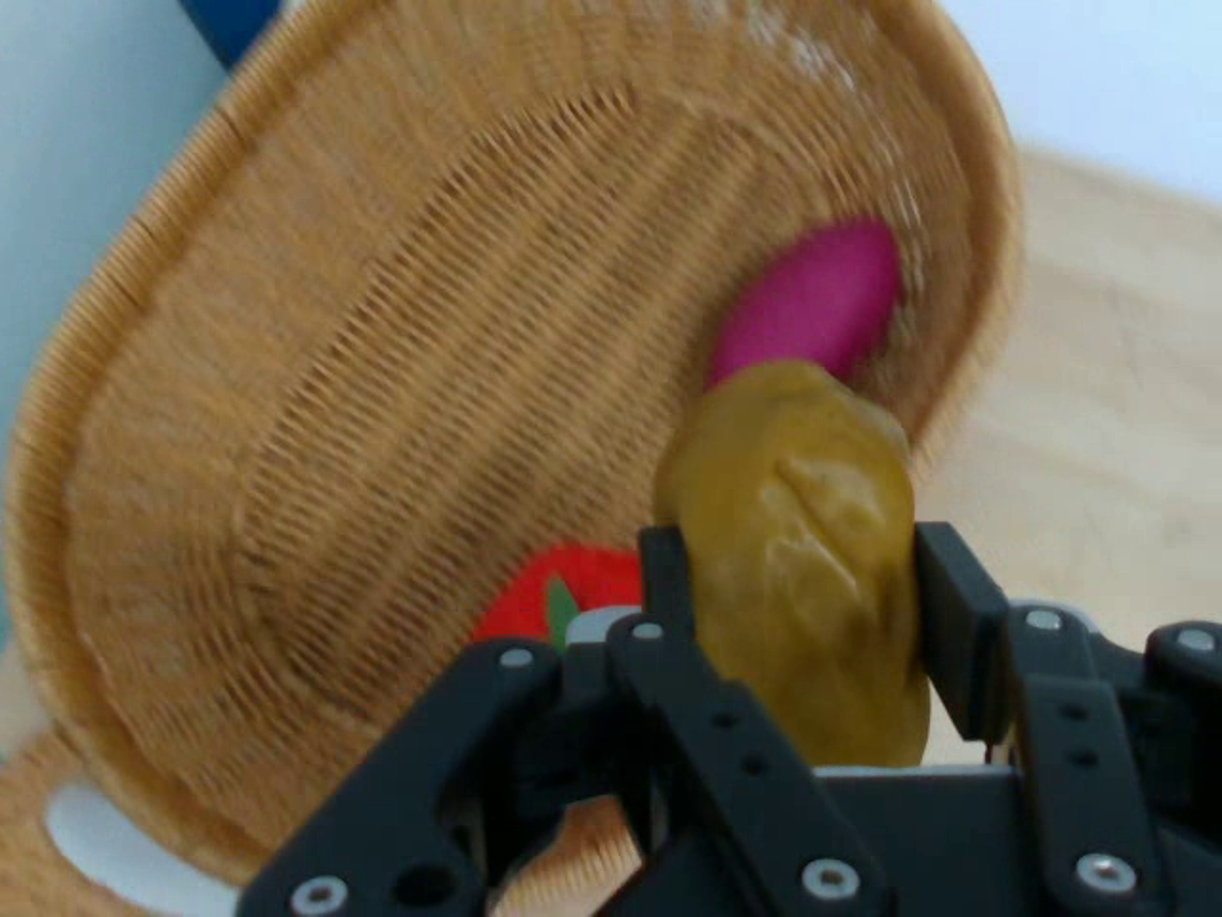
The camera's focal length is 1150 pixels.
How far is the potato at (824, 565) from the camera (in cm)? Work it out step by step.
Actual span ~ 3.6 cm
Endpoints: (690, 576), (911, 558)
Span in pixels = sqrt((911 - 690)**2 + (576 - 558)**2) = 222 px
Distance from the camera = focal length * actual span / span in pixels = 1150 * 3.6 / 222 = 18.6 cm
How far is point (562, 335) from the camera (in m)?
0.440
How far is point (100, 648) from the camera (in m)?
0.376
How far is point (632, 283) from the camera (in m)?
0.443
